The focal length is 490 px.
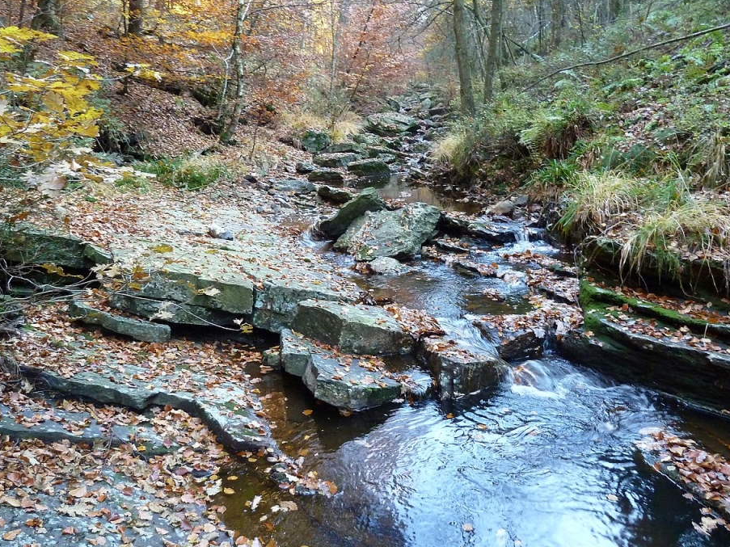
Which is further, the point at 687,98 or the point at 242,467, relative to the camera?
the point at 687,98

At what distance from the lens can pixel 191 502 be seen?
384 centimetres

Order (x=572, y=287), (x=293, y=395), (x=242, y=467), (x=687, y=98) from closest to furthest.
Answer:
(x=242, y=467) < (x=293, y=395) < (x=572, y=287) < (x=687, y=98)

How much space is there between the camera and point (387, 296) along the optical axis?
7937 millimetres

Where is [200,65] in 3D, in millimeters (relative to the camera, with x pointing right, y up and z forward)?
(-5044, 6405, 15340)

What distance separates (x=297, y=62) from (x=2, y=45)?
18.5 metres

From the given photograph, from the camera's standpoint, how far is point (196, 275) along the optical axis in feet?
19.9

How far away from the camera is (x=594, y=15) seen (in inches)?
784

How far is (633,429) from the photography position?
5.12 meters

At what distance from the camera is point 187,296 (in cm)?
599

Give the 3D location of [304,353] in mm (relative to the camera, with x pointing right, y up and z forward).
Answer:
(-708, -936, 5757)

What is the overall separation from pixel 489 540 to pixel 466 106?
44.6 feet

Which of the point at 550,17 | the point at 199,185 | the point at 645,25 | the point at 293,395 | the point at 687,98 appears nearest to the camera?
the point at 293,395

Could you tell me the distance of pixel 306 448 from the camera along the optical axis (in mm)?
4715

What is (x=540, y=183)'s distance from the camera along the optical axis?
449 inches

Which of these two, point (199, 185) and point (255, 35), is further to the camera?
point (255, 35)

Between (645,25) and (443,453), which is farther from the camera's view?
(645,25)

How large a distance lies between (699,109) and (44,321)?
35.8 feet

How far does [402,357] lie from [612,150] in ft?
21.8

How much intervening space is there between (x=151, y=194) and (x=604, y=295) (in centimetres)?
911

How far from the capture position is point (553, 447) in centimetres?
490

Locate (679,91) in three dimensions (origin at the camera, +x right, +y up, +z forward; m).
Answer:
(6.66, 3.85, 10.47)

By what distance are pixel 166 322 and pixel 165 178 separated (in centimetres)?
687
